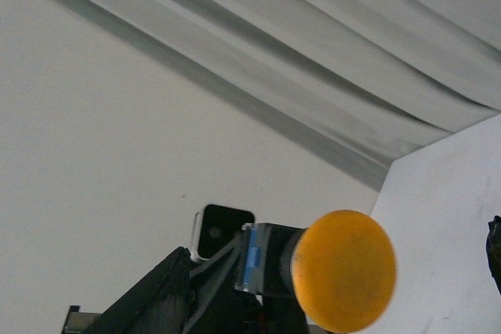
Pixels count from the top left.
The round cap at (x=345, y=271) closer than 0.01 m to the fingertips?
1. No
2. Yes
1. No
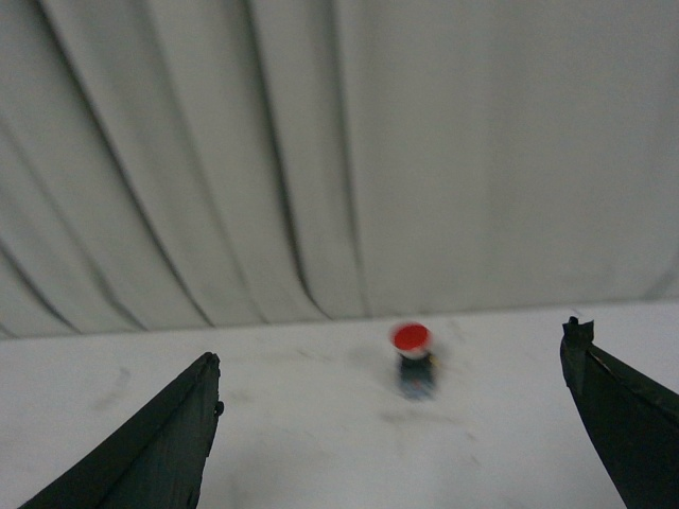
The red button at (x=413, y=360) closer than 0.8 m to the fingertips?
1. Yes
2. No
1. Yes
